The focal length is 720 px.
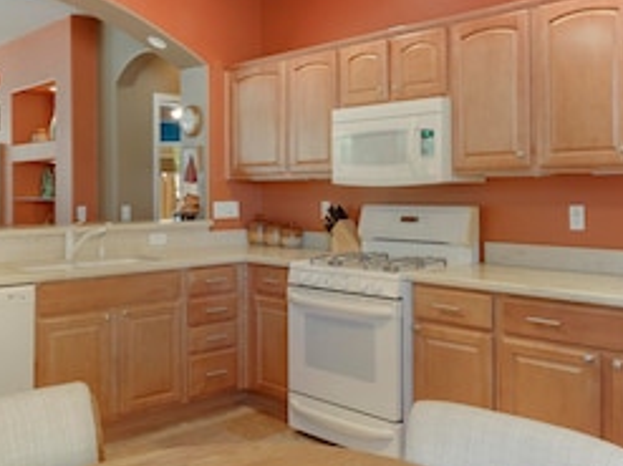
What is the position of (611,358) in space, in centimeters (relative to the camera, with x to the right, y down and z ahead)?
(107, 45, 258)

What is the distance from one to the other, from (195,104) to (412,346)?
7.74 ft

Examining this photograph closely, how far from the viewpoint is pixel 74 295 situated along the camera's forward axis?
357 cm

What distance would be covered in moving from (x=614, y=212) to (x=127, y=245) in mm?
2730

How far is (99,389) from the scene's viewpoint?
3655mm

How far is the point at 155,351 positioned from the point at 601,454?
298 cm

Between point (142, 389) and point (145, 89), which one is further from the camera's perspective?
point (145, 89)

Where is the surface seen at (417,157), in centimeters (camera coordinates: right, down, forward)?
(52, -37, 353)

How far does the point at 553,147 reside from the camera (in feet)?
10.1

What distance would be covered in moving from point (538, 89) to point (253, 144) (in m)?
1.98

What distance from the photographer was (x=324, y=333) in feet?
11.8

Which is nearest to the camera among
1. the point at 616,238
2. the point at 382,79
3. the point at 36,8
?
the point at 616,238

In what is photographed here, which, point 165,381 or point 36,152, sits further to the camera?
point 36,152

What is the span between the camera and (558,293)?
107 inches

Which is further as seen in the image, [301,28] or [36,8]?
[36,8]

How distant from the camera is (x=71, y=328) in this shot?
11.7 feet

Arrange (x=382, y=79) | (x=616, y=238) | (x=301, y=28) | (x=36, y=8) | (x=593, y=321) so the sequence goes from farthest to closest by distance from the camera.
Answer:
(x=36, y=8)
(x=301, y=28)
(x=382, y=79)
(x=616, y=238)
(x=593, y=321)

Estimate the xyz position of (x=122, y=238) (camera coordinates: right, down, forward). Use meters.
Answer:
(-1.15, 0.03, 4.36)

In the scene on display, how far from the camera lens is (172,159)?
650 centimetres

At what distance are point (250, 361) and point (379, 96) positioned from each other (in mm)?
1693

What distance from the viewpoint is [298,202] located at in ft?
15.5

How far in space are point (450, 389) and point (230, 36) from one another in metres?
2.84

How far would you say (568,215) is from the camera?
337 cm
